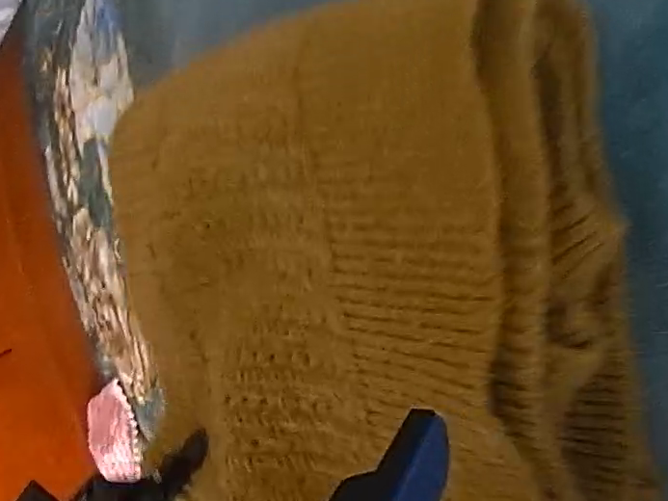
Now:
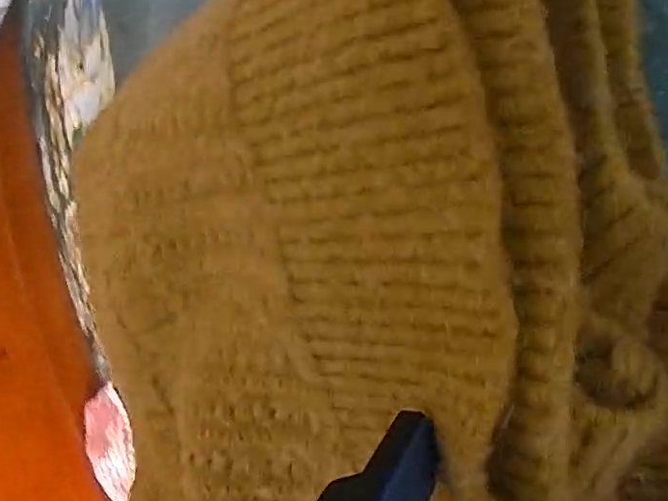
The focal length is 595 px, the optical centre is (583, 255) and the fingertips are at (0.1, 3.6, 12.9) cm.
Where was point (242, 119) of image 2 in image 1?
[306, 132]
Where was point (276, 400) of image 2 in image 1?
[310, 348]
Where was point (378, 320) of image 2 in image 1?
[398, 288]
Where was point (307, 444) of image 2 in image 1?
[332, 384]
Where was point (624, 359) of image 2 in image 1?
[574, 318]
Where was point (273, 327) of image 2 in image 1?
[315, 290]
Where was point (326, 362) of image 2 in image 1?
[352, 320]
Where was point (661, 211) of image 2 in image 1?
[605, 219]
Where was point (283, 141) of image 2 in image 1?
[341, 152]
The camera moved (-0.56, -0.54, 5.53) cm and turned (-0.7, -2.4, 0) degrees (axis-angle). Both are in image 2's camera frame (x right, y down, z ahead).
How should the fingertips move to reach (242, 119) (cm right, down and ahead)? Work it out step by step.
Same point in image 1: (306, 132)
Lens distortion: too large to triangulate
Depth by eye ≈ 11.6 cm
Right of the camera ≈ -7.7 cm
Down from the camera ≈ -3.1 cm
Offset = (right, down, depth) - fingertips = (-7.7, -3.1, 11.6) - (0.1, 3.6, 12.9) = (-7.8, -6.7, -1.3) cm
Would closing now pinch that exact spot? no
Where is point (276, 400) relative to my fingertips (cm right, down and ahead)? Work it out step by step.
Same point in image 1: (310, 348)
Lens distortion: too large to triangulate
Depth by eye ≈ 13.3 cm
Right of the camera ≈ -7.8 cm
Down from the camera ≈ 3.7 cm
Offset = (right, down, depth) - fingertips = (-7.8, 3.7, 13.3) - (0.1, 3.6, 12.9) = (-7.9, 0.1, 0.4) cm
Would closing now pinch that exact spot? no
